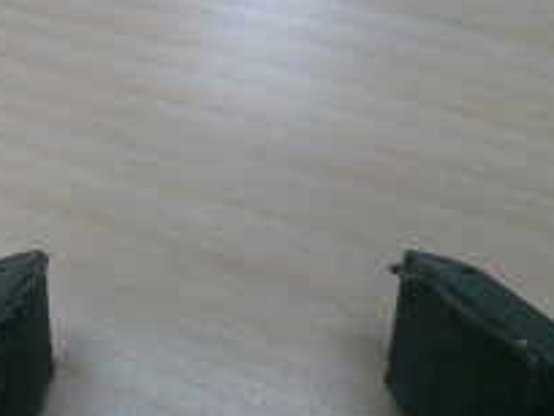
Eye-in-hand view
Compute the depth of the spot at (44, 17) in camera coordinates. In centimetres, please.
About 15.6 centimetres.
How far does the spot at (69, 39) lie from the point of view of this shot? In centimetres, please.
About 15.3 centimetres.
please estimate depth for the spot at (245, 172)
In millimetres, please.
About 137 millimetres.
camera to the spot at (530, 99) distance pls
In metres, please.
About 0.164 metres.
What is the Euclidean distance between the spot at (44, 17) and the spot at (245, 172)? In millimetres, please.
About 74 millimetres.
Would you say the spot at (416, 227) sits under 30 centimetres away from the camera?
Yes.
